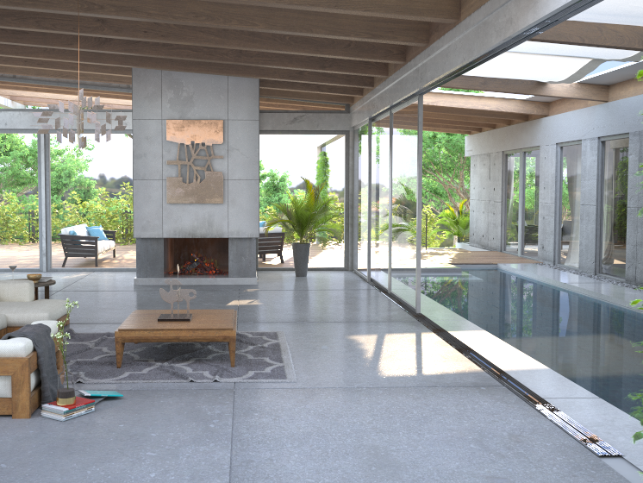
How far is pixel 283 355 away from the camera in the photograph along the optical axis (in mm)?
7146

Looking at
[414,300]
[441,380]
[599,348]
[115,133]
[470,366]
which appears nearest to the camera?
[441,380]

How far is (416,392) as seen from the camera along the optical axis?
5949 millimetres

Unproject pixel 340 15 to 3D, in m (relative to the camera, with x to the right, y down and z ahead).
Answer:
(0.21, -2.44, 8.25)

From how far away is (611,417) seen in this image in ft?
17.7

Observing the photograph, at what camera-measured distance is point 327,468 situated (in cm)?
431

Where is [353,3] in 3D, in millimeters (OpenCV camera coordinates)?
(298, -2203, 7094)

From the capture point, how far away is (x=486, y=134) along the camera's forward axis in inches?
793

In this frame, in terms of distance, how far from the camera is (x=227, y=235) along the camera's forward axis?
12404mm

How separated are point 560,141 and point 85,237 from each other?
950cm

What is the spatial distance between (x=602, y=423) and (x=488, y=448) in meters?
1.03

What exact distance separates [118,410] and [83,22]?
5.57 meters

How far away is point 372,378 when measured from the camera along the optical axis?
639 cm

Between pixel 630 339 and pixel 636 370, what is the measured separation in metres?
1.55

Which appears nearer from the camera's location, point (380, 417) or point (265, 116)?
point (380, 417)

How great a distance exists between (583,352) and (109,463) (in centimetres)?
519

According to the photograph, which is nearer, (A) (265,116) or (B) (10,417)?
(B) (10,417)

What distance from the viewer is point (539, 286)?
13029 mm

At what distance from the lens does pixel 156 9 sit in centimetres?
805

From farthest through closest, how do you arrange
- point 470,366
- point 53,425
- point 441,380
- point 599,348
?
1. point 599,348
2. point 470,366
3. point 441,380
4. point 53,425

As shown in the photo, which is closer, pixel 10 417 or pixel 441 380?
pixel 10 417

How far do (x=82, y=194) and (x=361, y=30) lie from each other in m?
7.85

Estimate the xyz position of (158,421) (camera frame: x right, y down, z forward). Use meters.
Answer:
(-1.10, 1.21, 5.12)
